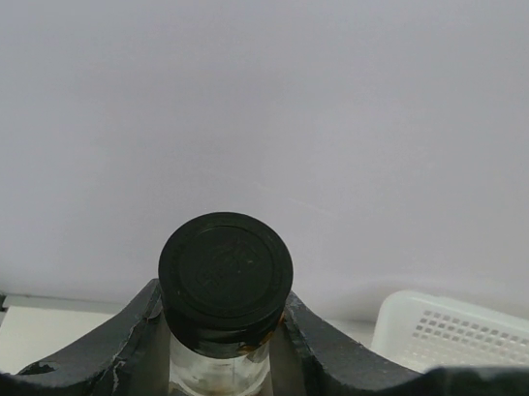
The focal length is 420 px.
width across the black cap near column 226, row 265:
3.1 cm
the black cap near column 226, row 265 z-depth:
10.2 cm
